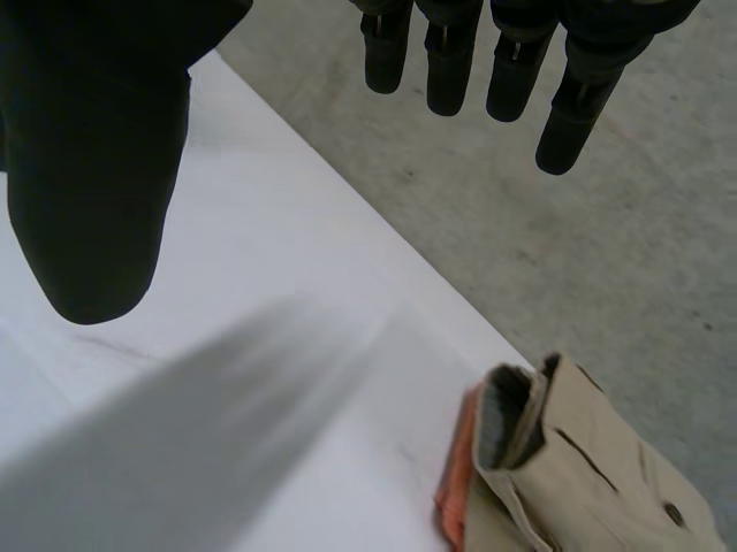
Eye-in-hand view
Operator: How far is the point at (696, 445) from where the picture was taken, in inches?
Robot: Roughly 24.9 inches
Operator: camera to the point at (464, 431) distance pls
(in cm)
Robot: Roughly 37.7 centimetres
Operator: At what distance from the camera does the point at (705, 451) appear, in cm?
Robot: Roughly 62.9 centimetres
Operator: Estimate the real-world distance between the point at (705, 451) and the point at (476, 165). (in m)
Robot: Roughly 0.515 metres
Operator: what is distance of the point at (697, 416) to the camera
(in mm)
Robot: Roughly 622 millimetres
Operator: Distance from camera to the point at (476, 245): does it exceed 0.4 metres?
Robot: Yes
